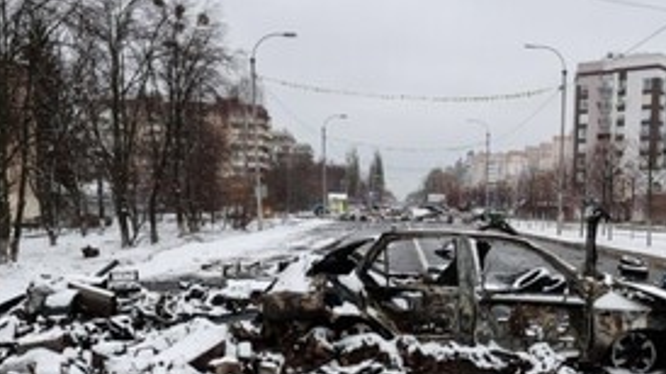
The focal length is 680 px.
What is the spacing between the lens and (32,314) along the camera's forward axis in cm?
962

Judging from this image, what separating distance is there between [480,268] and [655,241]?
2676 cm

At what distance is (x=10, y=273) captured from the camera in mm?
19930

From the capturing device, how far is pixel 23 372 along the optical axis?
21.9ft

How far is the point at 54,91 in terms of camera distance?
26666 millimetres

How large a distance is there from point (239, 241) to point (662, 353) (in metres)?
24.8

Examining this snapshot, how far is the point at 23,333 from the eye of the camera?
8.78 metres

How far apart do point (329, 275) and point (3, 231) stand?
1666 centimetres

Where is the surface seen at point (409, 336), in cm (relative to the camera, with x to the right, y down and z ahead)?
(80, 152, 673)

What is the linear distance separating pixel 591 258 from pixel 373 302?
2.48 metres

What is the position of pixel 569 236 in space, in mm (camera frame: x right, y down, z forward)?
(12911, 2678, 34870)

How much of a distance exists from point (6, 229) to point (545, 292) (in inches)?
733

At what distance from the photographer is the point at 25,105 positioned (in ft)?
71.9

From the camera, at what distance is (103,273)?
38.5ft

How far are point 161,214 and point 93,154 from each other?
34905 millimetres

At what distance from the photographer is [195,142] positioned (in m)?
43.9

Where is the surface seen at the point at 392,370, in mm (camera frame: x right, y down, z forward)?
(592, 1772, 6397)

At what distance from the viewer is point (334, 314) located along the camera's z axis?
22.6 feet
